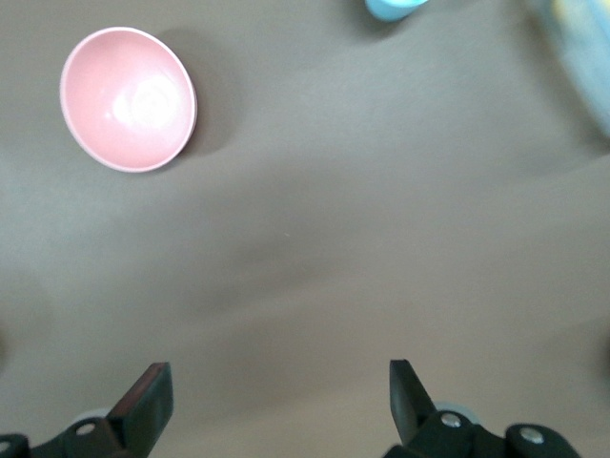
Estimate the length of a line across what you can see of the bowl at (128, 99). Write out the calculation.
Actual size ≈ 13.5 cm
Edges: (81, 146), (173, 53)
Size in the image = √((173 - 81)² + (146 - 53)²) = 131 px
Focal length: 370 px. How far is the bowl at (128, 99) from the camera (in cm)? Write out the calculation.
Distance from the camera = focal length × actual size / size in the image = 370 × 13.5 / 131 = 38.1 cm
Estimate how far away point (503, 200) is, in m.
0.420
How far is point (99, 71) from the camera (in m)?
0.377
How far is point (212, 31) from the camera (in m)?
0.389
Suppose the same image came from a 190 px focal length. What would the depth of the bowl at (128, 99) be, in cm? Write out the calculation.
Distance from the camera = focal length × actual size / size in the image = 190 × 13.5 / 131 = 19.6 cm
